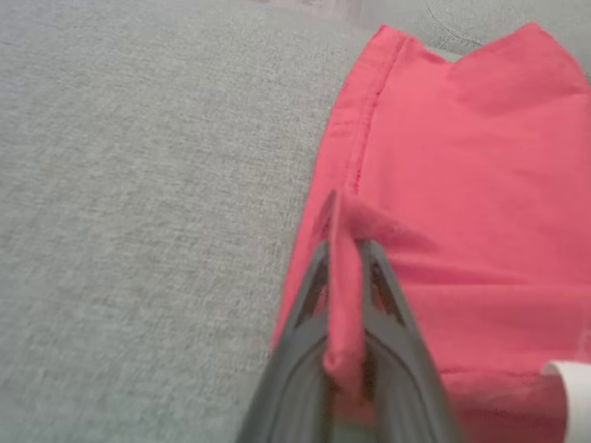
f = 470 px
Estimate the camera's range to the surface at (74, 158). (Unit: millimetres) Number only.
161
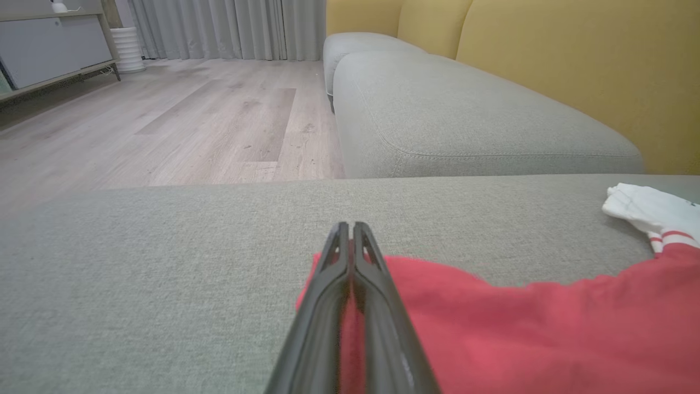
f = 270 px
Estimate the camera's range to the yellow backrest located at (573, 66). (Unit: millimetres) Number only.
704
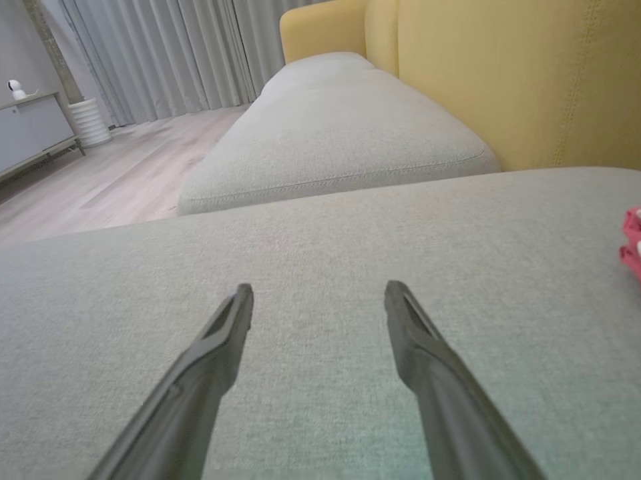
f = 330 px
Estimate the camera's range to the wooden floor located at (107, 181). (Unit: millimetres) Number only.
1906
